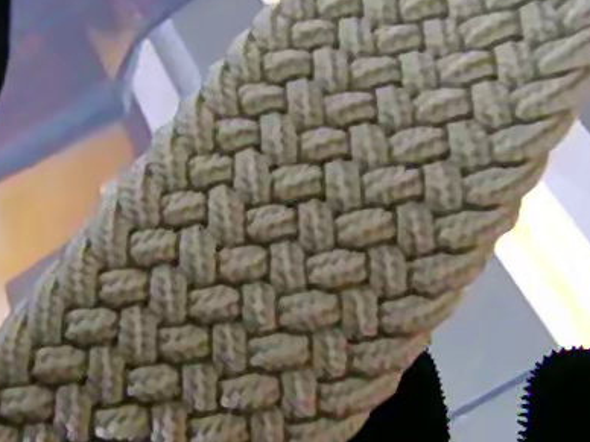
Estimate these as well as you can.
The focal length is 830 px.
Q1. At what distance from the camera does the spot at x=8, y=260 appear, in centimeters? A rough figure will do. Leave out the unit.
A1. 53

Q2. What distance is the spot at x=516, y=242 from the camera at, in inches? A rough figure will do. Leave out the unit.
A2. 17

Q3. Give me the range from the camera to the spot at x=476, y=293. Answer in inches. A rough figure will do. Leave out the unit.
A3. 17

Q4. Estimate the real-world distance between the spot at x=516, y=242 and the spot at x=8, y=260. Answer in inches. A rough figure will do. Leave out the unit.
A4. 12

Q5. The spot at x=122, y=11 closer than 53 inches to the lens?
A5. Yes

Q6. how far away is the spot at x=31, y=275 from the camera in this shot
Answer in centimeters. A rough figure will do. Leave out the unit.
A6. 52

